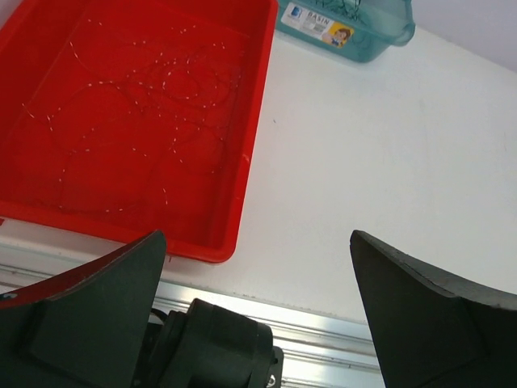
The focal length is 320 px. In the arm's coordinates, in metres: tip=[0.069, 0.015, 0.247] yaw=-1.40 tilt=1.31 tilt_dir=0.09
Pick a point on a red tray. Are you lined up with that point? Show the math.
Red tray: pixel (132, 97)
Spot straight below the gripper: (199, 295)
Gap right in the picture ≈ -0.113 m
Gap up in the picture ≈ 0.258 m
Picture right, in the arm's axes = (cos(yaw), sin(yaw)) = (cos(-1.40), sin(-1.40)) = (0.170, -0.985)
Picture up, in the arm's axes = (-sin(yaw), cos(yaw)) = (0.985, 0.170)
Move = gap right × picture right + gap up × picture up = -0.113 × (0.170, -0.985) + 0.258 × (0.985, 0.170) = (0.235, 0.155) m
New position = tip + move = (0.069, 0.015) + (0.235, 0.155) = (0.304, 0.170) m
Distance to move = √(0.235² + 0.155²) = 0.282 m
Lined up (within 0.02 m)? 0.282 ≥ 0.02, so no
